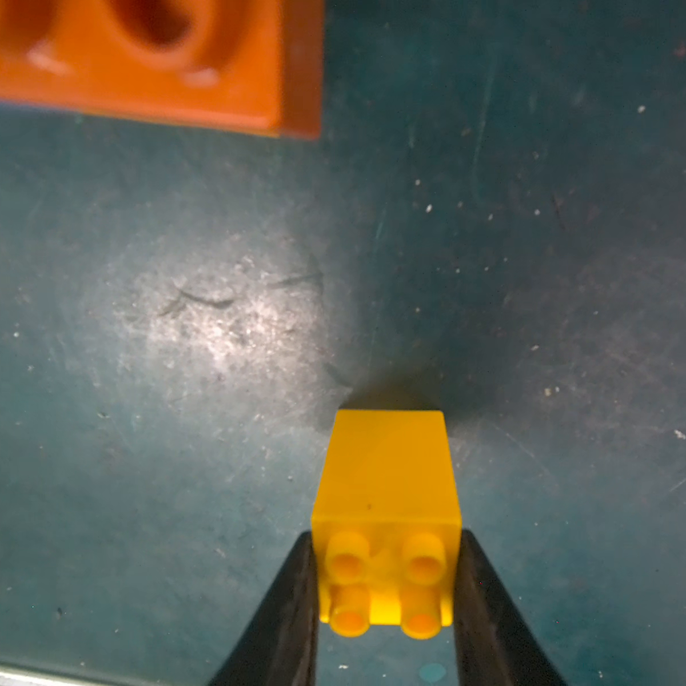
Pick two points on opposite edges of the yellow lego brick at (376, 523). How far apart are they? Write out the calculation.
True size ≈ 3.2 cm
Endpoints: (311, 523), (460, 525)
Size in pixels = √((460 − 311)² + (525 − 523)²) = 149 px
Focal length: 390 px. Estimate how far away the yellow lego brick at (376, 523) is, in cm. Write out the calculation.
Depth = focal length × true size ÷ size in pixels = 390 × 3.2 ÷ 149 = 8.4 cm
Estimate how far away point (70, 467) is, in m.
0.127
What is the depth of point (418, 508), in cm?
8.4
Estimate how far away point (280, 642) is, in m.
0.063
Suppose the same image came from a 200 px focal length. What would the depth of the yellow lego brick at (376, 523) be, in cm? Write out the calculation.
Depth = focal length × true size ÷ size in pixels = 200 × 3.2 ÷ 149 = 4.3 cm
